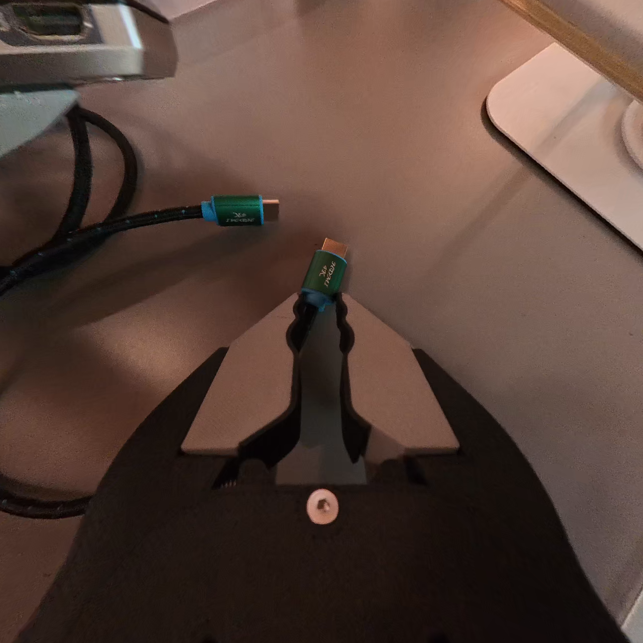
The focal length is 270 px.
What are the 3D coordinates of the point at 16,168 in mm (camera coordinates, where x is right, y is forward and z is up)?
(-195, 173, 98)

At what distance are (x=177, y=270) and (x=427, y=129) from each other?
0.19 m

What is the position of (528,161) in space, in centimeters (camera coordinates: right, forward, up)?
(13.9, 18.1, 10.7)

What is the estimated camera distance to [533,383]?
146 mm

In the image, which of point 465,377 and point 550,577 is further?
point 465,377

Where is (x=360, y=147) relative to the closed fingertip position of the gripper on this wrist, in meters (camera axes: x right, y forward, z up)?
(0.027, 0.029, 0.103)

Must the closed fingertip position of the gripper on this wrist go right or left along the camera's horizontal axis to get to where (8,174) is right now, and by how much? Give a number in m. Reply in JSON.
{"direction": "left", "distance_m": 0.199}

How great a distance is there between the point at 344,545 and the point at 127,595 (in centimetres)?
3.3

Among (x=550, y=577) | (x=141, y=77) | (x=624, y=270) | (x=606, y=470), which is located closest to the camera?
(x=550, y=577)

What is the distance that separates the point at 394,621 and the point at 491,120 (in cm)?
25.9

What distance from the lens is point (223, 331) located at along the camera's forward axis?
0.15 metres

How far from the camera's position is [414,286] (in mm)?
159

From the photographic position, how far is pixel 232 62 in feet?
0.65

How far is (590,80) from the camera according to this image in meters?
0.19

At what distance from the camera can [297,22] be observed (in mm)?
208

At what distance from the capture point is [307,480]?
0.439 ft

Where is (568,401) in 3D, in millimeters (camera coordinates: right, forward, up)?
(132, 144, -43)

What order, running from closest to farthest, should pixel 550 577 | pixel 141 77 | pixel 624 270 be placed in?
1. pixel 550 577
2. pixel 141 77
3. pixel 624 270

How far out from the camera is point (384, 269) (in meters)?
0.16

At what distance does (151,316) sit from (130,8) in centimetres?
12.3

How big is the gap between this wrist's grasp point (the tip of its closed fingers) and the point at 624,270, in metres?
0.18

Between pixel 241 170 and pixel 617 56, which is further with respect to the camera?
pixel 241 170

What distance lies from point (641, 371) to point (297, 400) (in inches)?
7.74

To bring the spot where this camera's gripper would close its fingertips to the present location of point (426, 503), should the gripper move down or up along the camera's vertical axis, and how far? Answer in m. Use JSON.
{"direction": "down", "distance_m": 0.048}

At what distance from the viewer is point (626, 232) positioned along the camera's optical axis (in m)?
0.17

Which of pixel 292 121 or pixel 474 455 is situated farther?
pixel 292 121

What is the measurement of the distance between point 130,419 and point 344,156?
201 mm
